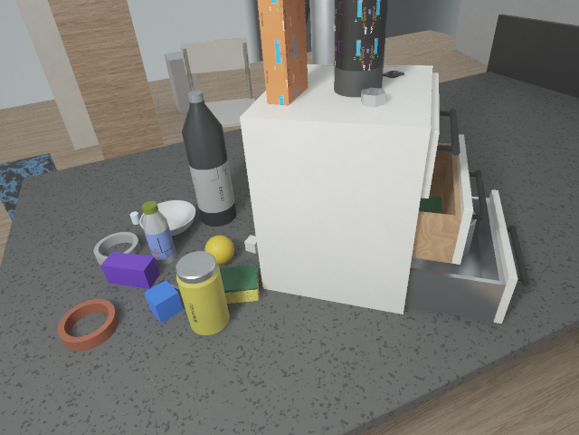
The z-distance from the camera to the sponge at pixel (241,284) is 74.9 cm.
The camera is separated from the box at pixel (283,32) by 54.8 cm.
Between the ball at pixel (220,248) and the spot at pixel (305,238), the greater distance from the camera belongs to the ball at pixel (220,248).
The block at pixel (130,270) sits 78.2 cm from the camera.
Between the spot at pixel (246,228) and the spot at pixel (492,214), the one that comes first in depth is the spot at pixel (492,214).
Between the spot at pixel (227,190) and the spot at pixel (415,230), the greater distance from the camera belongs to the spot at pixel (227,190).
